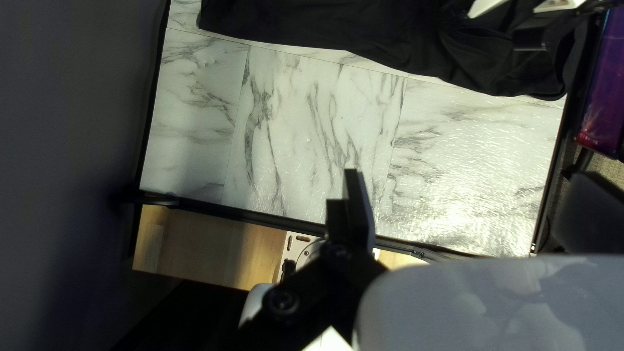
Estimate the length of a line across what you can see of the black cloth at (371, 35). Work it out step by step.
Actual size: about 68.6 cm
Edges: (197, 22), (569, 51)
Size in the image = sqrt((569 - 197)^2 + (51 - 22)^2) = 373 px
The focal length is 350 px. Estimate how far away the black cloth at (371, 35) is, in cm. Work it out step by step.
Depth = focal length * actual size / size in the image = 350 * 68.6 / 373 = 64.4 cm
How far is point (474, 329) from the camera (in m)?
0.063
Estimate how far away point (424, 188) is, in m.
0.685
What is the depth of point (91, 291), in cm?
64.1
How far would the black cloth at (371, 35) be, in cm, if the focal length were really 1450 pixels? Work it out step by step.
Depth = focal length * actual size / size in the image = 1450 * 68.6 / 373 = 266.7 cm
